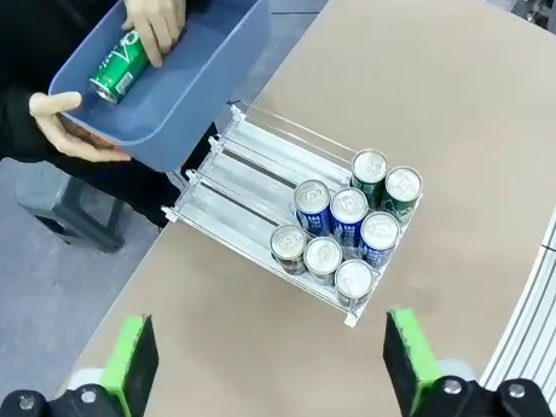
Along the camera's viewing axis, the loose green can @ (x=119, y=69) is 51.9 centimetres out.
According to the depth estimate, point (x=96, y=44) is 53.3 centimetres from the camera.
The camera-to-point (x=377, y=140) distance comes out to 76.2 centimetres.
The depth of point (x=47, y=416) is 8.9 centimetres.
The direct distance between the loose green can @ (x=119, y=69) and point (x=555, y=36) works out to 89.0 centimetres.
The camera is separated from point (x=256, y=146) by 78.8 centimetres.
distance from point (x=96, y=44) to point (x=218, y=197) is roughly 34.4 centimetres
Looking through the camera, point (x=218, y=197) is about 76.9 centimetres away.
